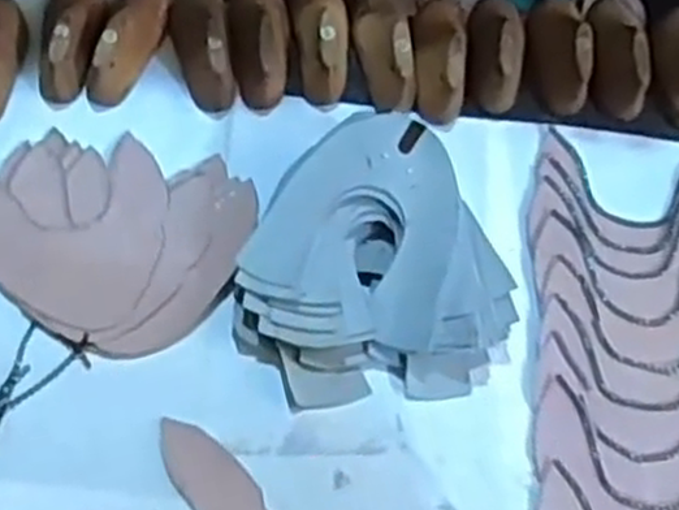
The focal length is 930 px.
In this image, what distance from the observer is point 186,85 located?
2.705 feet

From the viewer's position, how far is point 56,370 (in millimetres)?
667

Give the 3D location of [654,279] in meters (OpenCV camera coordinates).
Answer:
(0.255, 0.019, 0.815)

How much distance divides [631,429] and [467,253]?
0.180 meters

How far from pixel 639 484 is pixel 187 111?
46.4cm

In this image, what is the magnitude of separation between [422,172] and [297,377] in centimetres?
18.5

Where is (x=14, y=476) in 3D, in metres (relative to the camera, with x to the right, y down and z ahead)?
(-0.228, 0.156, 0.630)

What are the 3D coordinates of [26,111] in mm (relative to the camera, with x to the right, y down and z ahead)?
(-270, -124, 769)

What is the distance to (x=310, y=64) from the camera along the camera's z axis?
81.8 centimetres

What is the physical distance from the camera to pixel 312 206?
714 mm

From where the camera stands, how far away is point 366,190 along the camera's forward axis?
72.8cm

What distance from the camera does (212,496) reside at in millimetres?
651

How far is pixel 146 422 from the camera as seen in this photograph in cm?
66.7

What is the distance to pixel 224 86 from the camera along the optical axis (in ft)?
2.591

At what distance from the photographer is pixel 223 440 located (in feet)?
2.208
